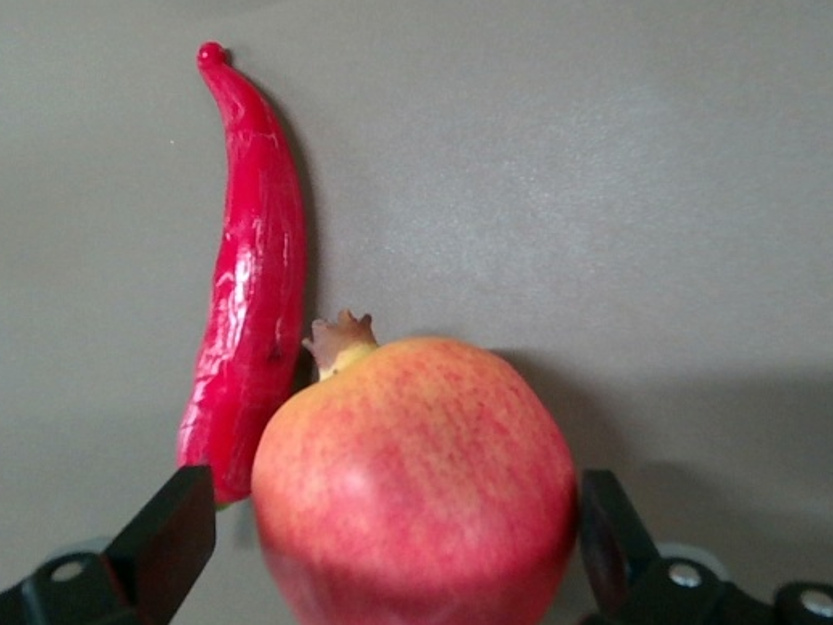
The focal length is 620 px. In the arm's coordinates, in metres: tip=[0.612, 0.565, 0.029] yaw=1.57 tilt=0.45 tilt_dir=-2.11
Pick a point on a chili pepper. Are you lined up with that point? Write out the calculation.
Chili pepper: at (248, 286)
Where the gripper would land: (403, 482)
Offset right in the picture ≈ -0.055 m
Offset up in the picture ≈ 0.054 m
Picture right, in the arm's axes = (cos(yaw), sin(yaw)) = (cos(1.57), sin(1.57)) = (0.001, 1.000)
Picture up, in the arm's axes = (-sin(yaw), cos(yaw)) = (-1.000, 0.001)
Move = offset right · picture right + offset up · picture up = -0.055 · (0.001, 1.000) + 0.054 · (-1.000, 0.001) = (-0.054, -0.055) m
New position = tip + move = (0.612, 0.565) + (-0.054, -0.055) = (0.558, 0.510) m
Length of the move = √((-0.054)² + (-0.055)²) = 0.077 m
Lined up (within 0.02 m)? 0.077 ≥ 0.02, so no
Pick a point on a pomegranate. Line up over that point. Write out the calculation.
Pomegranate: at (409, 489)
Where the gripper would land: (403, 482)
Offset right in the picture ≈ 0.020 m
Offset up in the picture ≈ 0.009 m
Picture right, in the arm's axes = (cos(yaw), sin(yaw)) = (cos(1.57), sin(1.57)) = (0.001, 1.000)
Picture up, in the arm's axes = (-sin(yaw), cos(yaw)) = (-1.000, 0.001)
Move = offset right · picture right + offset up · picture up = 0.020 · (0.001, 1.000) + 0.009 · (-1.000, 0.001) = (-0.009, 0.020) m
New position = tip + move = (0.612, 0.565) + (-0.009, 0.020) = (0.603, 0.585) m
Length of the move = √((-0.009)² + 0.020²) = 0.022 m
Lined up before the move (within 0.02 m)? 0.022 ≥ 0.02, so no
